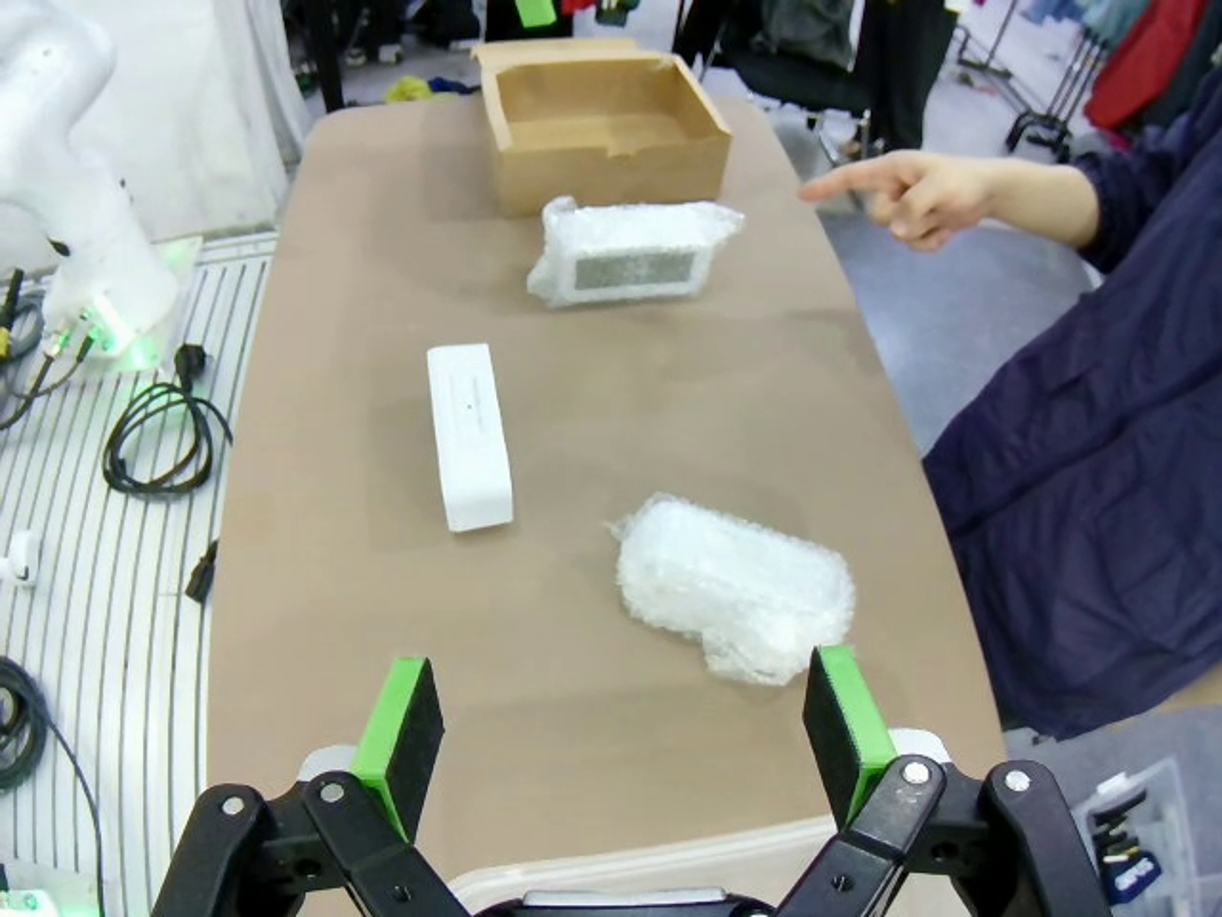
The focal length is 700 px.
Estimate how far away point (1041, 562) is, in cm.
51.9
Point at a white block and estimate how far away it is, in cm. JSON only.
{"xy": [472, 457], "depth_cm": 46.8}
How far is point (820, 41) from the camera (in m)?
1.939
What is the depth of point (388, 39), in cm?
234.0
